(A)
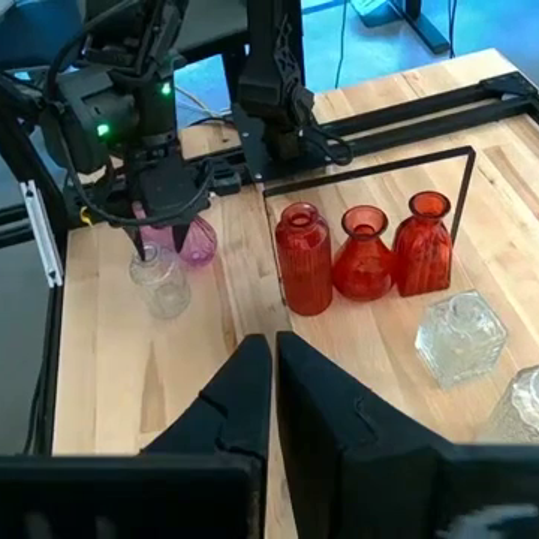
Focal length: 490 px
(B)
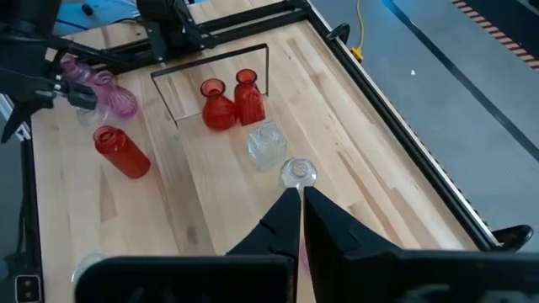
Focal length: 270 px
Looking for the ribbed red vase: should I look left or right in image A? right
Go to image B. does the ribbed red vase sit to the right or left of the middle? left
